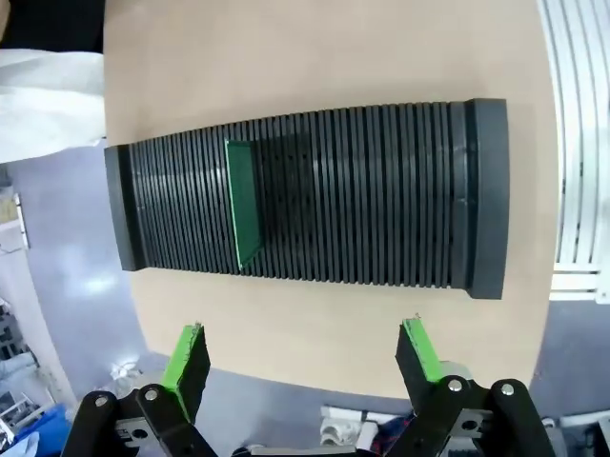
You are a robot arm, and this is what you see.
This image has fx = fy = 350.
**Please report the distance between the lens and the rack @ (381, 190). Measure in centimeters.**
32.2 cm

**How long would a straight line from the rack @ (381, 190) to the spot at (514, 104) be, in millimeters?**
162 mm

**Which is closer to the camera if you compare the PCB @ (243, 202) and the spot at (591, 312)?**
the PCB @ (243, 202)

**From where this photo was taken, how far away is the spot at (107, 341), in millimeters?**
2004 mm

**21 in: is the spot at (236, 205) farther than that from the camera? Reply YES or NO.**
NO

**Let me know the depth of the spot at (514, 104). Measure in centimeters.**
27.5 cm

